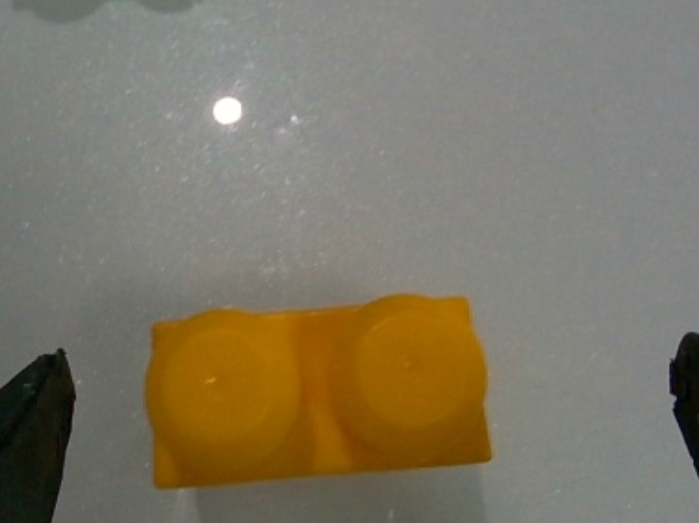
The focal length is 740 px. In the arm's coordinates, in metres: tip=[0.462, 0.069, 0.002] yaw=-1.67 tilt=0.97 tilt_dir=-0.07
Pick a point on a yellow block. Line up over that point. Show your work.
Yellow block: pixel (321, 392)
Spot straight below the gripper: (337, 387)
Gap right in the image ≈ -0.003 m
Gap up in the image ≈ 0.001 m
Image right, in the arm's axes = (cos(yaw), sin(yaw)) = (cos(-1.67), sin(-1.67)) = (-0.099, -0.995)
Image up, in the arm's axes = (-sin(yaw), cos(yaw)) = (0.995, -0.099)
Move = gap right * image right + gap up * image up = -0.003 * (-0.099, -0.995) + 0.001 * (0.995, -0.099) = (0.001, 0.003) m
New position = tip + move = (0.462, 0.069) + (0.001, 0.003) = (0.463, 0.072) m
Length of the move = sqrt(0.001^2 + 0.003^2) = 0.003 m
Lined up before the move (within 0.02 m)? 0.003 < 0.02, so yes
